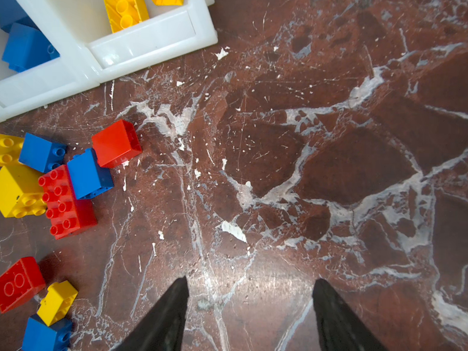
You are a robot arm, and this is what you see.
To spot the yellow brick near column 56, row 302 near the beginning of an edge-to-edge sweep of the photo, should the sweep begin at the left or right edge?
Left.
Suppose a check flags an error unless the small square blue plastic brick near column 91, row 178 sits left of the gripper from the camera's view. Would the check pass?
Yes.
Viewed in portrait after a clockwise quarter-turn, does the yellow brick near column 56, row 302 lie toward the top or bottom?
Top.
